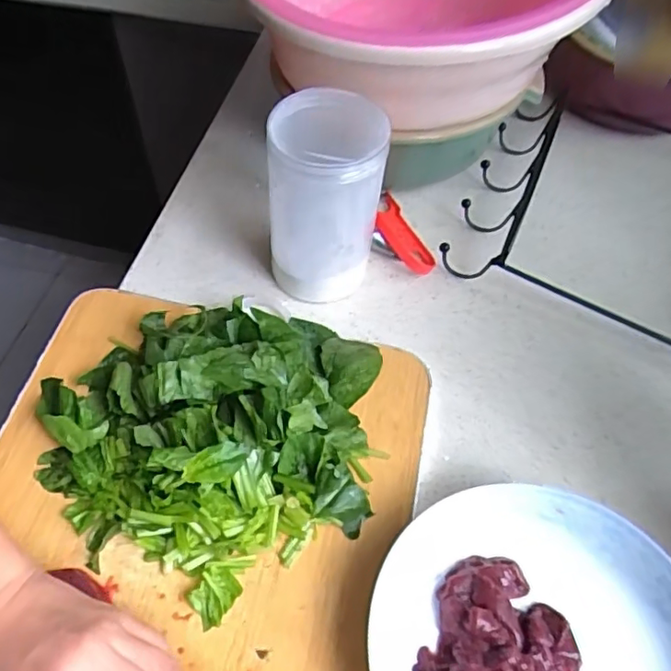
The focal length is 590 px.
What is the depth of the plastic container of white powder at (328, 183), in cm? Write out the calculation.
Edges: (328, 88), (328, 303)
True span ≈ 16.8 cm
Apparent span = 303 - 88 = 215 px
Distance = focal length * true span / apparent span = 590 * 16.8 / 215 = 46.1 cm
